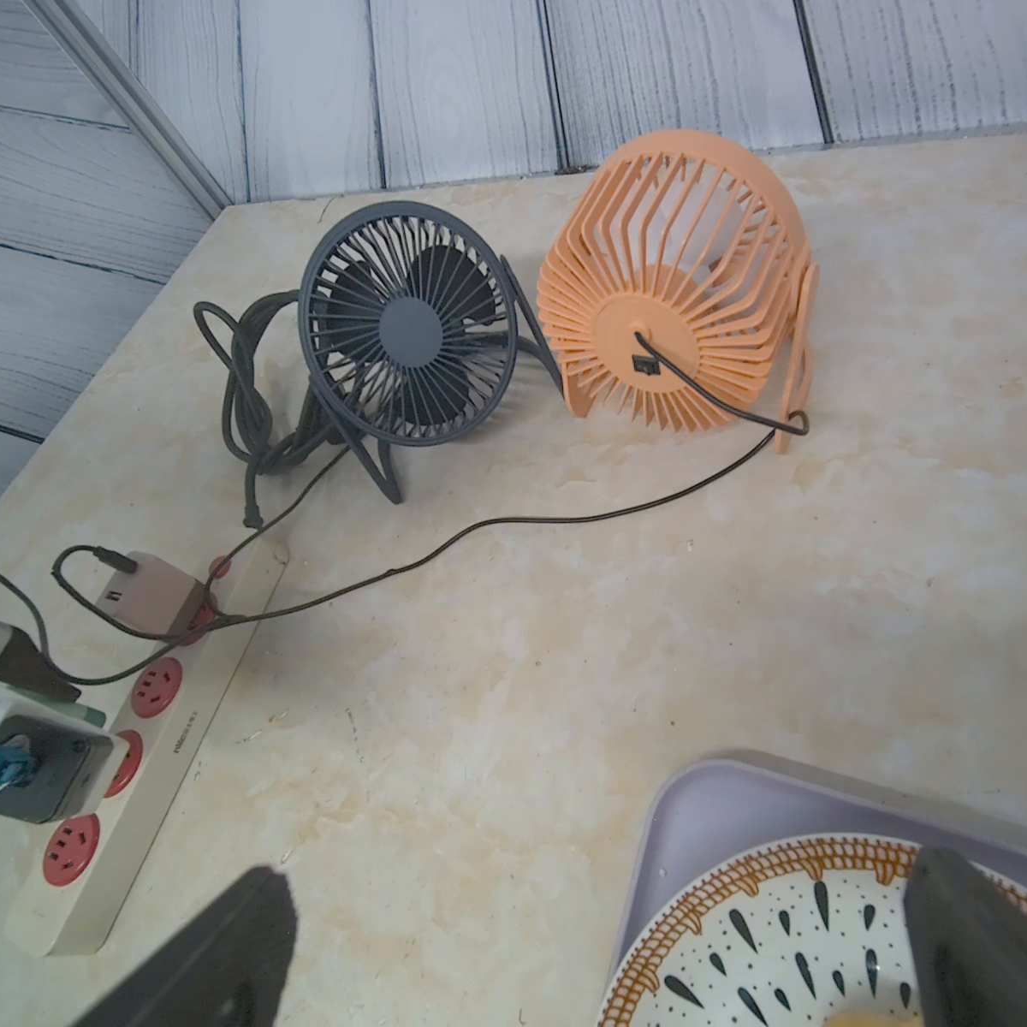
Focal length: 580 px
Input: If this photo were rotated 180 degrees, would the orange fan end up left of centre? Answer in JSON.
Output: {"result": "yes"}
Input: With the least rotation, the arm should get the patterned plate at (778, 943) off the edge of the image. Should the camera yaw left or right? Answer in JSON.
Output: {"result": "left"}
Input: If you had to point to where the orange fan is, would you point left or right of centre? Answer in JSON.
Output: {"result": "right"}
